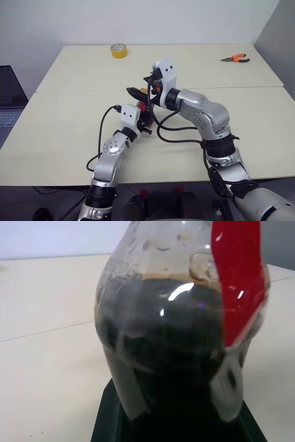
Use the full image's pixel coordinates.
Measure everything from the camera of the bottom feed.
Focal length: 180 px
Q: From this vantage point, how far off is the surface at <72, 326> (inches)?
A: 9.7 inches.
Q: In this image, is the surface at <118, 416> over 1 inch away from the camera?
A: Yes.
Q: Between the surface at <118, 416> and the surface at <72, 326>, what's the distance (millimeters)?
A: 211 millimeters.
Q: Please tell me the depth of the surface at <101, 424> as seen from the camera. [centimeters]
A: 6.0 centimeters.
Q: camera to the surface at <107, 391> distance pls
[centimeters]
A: 7.3 centimeters.
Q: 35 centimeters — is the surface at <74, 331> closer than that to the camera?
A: Yes.
